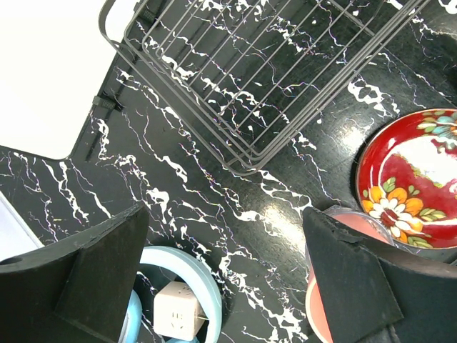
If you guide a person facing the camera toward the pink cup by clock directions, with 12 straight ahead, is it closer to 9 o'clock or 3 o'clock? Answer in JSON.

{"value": "9 o'clock"}

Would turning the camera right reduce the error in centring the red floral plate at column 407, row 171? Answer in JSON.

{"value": "yes"}

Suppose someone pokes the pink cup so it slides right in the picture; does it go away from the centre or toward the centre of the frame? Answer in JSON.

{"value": "away from the centre"}

